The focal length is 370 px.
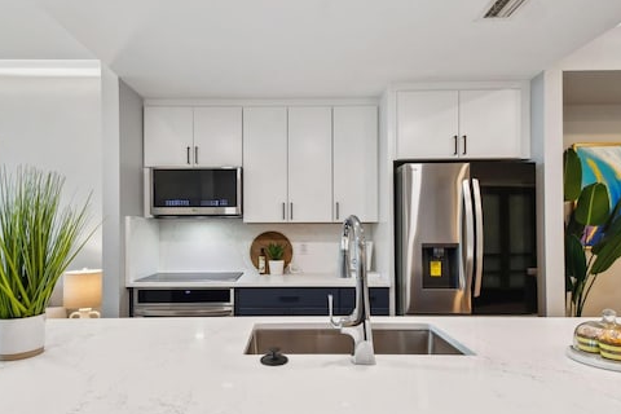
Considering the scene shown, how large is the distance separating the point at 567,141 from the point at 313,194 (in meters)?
2.25

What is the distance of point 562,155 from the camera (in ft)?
8.92

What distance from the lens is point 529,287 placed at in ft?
8.64

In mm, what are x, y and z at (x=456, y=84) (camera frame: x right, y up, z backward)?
(1054, 891, -2840)

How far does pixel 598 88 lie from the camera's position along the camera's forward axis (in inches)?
118

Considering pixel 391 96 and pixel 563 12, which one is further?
pixel 391 96

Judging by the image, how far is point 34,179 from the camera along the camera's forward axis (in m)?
1.10

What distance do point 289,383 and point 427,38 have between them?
1990 millimetres

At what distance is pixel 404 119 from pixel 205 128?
1556 millimetres

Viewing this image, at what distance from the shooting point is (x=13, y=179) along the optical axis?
3089mm

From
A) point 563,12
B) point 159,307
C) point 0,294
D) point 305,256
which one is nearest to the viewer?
point 0,294

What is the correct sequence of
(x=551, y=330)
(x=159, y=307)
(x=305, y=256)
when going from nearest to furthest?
(x=551, y=330)
(x=159, y=307)
(x=305, y=256)

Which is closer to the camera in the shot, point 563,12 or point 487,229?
point 563,12

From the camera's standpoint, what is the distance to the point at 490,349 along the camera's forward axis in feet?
3.88

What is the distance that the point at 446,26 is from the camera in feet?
6.65

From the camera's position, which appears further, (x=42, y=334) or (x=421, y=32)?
(x=421, y=32)

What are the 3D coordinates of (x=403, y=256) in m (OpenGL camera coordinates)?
(0.64, -0.35, -2.64)

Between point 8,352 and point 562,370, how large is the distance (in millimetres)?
1545

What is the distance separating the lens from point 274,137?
119 inches

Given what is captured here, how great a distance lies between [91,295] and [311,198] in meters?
1.90

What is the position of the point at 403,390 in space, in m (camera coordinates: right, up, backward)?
(0.21, -0.43, -0.87)

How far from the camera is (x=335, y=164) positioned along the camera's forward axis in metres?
3.05

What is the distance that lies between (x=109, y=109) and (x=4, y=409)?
225 centimetres
